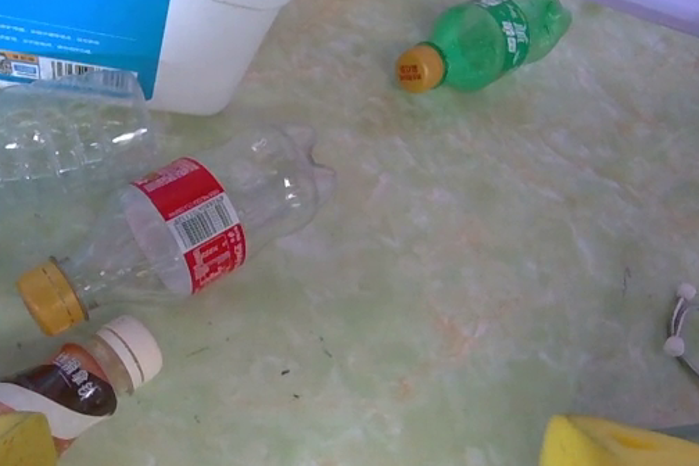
Where does the stethoscope sit, left or right, with respect to the gripper? right
So is the green bottle left of the fingers, or right of them? right
Given the gripper's current pointing direction, how far ahead of the fingertips is the stethoscope? In centimetres, please. Leave out the unit. 23
How much further along its pointing direction must the tool tip go to reach the level of the green bottle? In centimetres, please. Leave out the unit. 32
